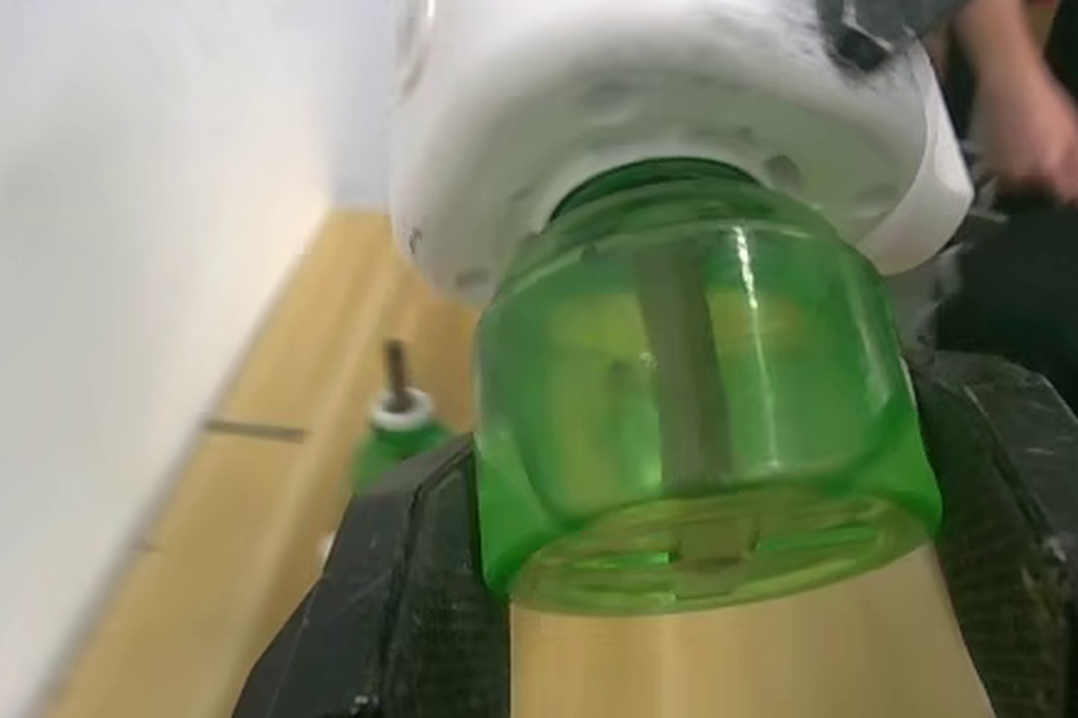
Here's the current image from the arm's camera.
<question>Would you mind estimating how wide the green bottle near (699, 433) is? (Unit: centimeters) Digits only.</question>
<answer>3.6</answer>
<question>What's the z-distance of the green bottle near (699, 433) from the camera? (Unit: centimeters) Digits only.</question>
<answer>7.5</answer>
